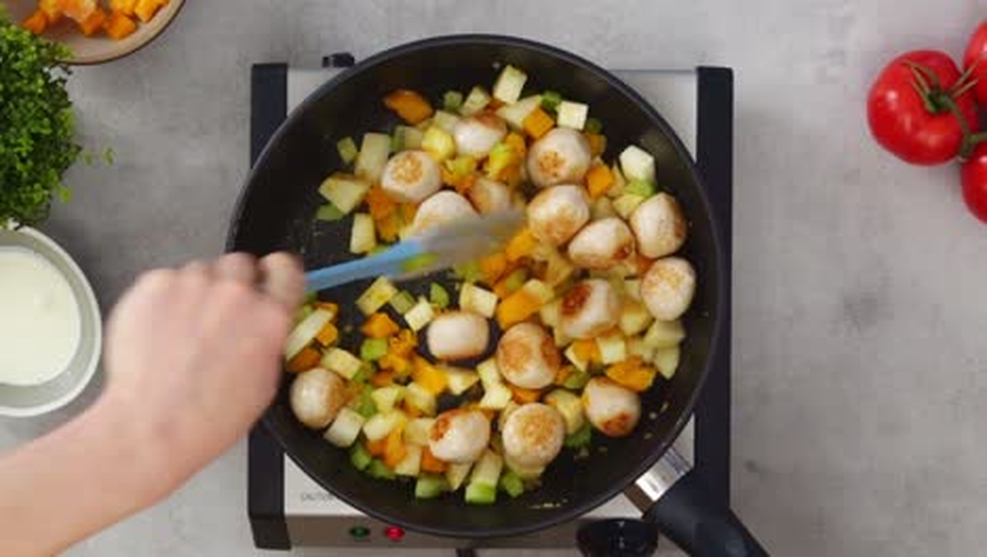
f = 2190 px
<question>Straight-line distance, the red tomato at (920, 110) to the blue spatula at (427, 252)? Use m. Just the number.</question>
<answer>0.34</answer>
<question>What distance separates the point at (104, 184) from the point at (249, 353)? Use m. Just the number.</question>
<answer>0.40</answer>
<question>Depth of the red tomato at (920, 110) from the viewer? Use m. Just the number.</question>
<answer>1.31</answer>
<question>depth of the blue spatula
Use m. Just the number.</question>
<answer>1.15</answer>
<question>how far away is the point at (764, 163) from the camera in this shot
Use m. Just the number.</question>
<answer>1.37</answer>
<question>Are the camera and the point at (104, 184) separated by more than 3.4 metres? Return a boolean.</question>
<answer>false</answer>
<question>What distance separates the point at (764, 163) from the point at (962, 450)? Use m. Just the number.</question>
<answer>0.22</answer>
